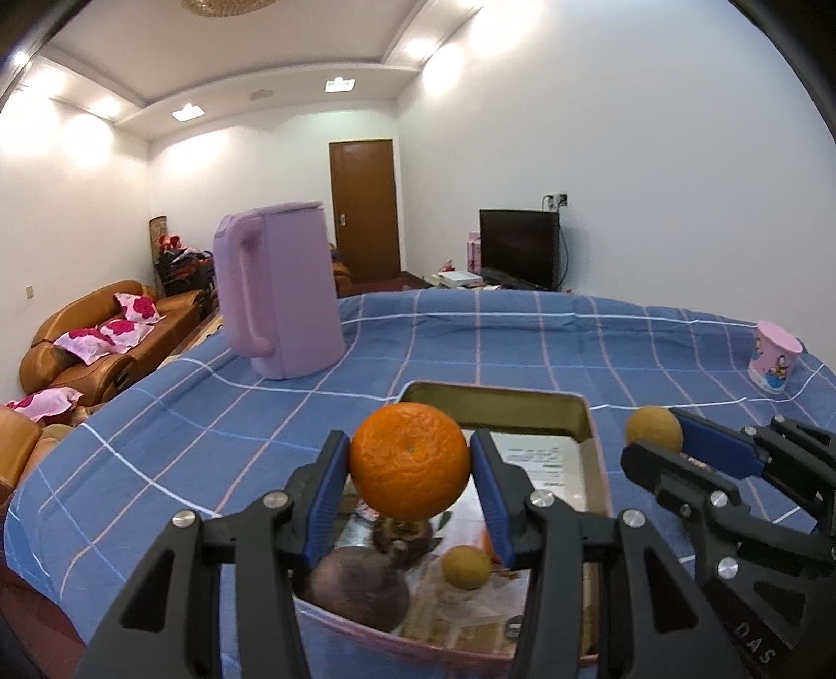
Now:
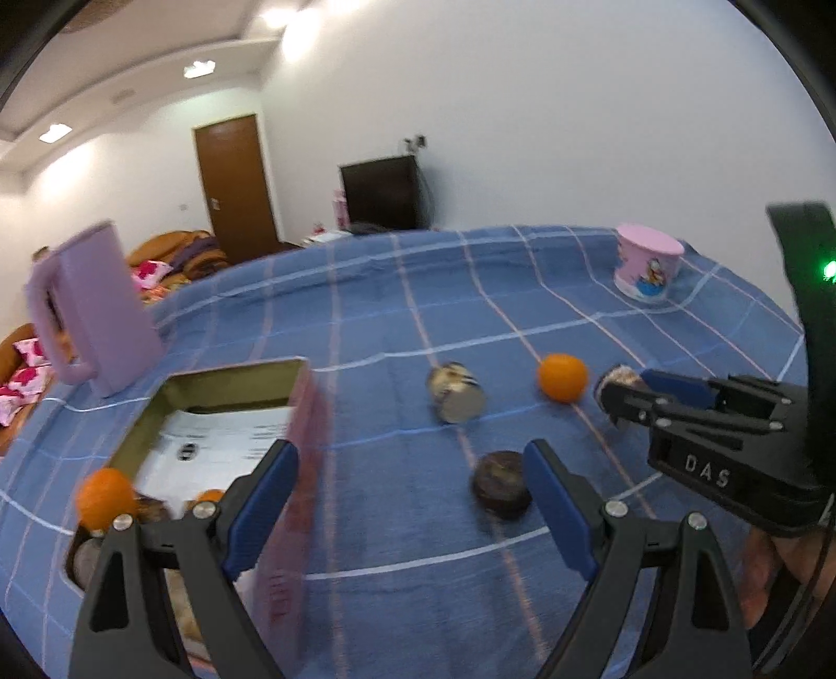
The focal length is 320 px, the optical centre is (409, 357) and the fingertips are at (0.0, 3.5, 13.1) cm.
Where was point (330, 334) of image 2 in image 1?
[548, 376]
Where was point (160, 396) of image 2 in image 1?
[405, 400]
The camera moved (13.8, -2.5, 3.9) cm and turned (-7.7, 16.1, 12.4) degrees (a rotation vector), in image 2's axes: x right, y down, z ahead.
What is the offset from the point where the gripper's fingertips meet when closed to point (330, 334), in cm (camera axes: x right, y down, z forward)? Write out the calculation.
In image 1: (548, 376)
Lens distortion: too large to triangulate
Depth by eye ≈ 33.4 cm
Right of the camera ≈ -8.4 cm
Down from the camera ≈ -2.5 cm
Offset = (right, down, depth) − fingertips = (-8.4, -2.5, 33.4) − (0.0, 3.5, 13.1) = (-8.4, -6.0, 20.3) cm
Between the fingers? no
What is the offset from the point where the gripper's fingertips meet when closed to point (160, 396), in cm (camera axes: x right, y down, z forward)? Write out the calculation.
In image 1: (405, 400)
Lens distortion: too large to triangulate
Depth by eye ≈ 20.8 cm
Right of the camera ≈ -21.0 cm
Down from the camera ≈ 3.3 cm
Offset = (right, down, depth) − fingertips = (-21.0, 3.3, 20.8) − (0.0, 3.5, 13.1) = (-21.0, -0.2, 7.7) cm
Between the fingers? no
